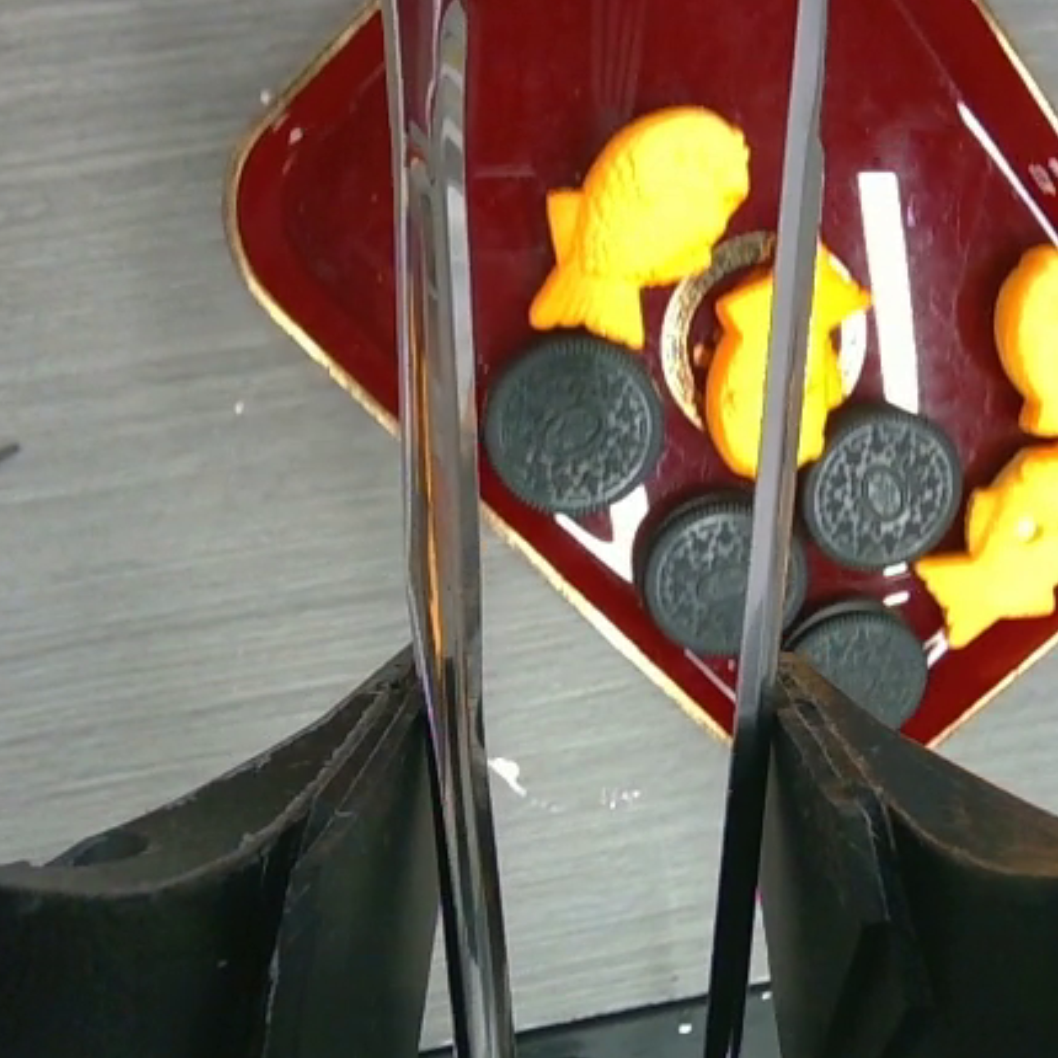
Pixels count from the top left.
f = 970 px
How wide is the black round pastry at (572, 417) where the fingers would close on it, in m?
0.044
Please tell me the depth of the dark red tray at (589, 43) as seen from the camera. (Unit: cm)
22.5
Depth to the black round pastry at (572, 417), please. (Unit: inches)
9.5
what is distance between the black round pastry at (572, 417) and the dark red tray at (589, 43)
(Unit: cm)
8.8
